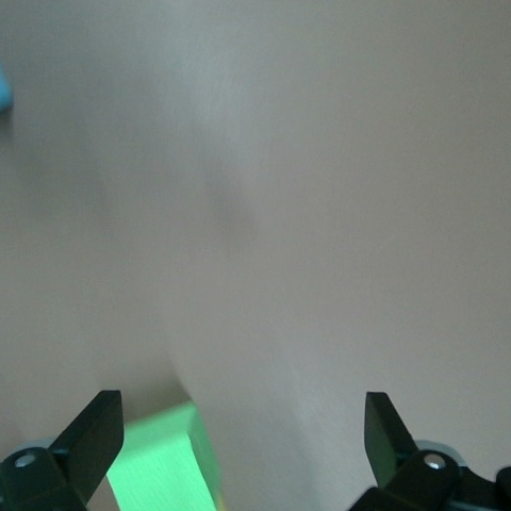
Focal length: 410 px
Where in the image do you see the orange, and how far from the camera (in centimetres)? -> I don't see an orange.
